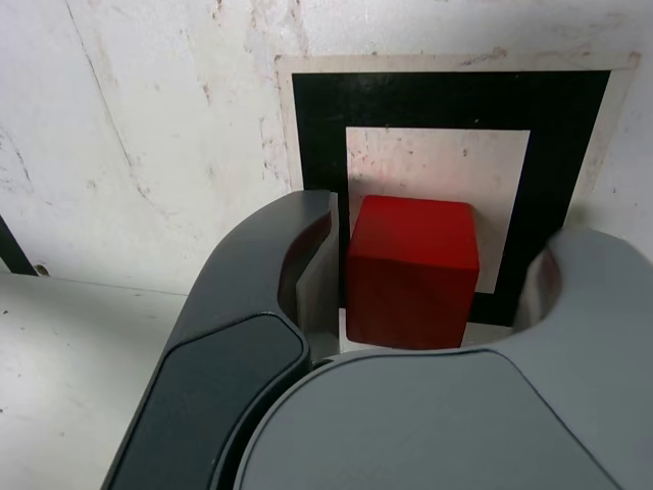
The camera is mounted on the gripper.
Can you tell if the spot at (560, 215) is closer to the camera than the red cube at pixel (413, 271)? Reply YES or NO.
NO
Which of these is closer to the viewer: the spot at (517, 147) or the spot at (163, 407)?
From the camera's viewpoint, the closer of the spot at (517, 147) and the spot at (163, 407) is the spot at (163, 407).
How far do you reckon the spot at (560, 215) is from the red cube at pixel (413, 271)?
A straight line from the spot at (560, 215) to the red cube at pixel (413, 271) would be 6 centimeters long.
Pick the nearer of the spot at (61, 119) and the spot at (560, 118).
The nearer to the camera, of the spot at (61, 119) and the spot at (560, 118), is the spot at (560, 118).
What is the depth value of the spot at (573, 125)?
Judging by eye, the spot at (573, 125) is 12 centimeters from the camera.
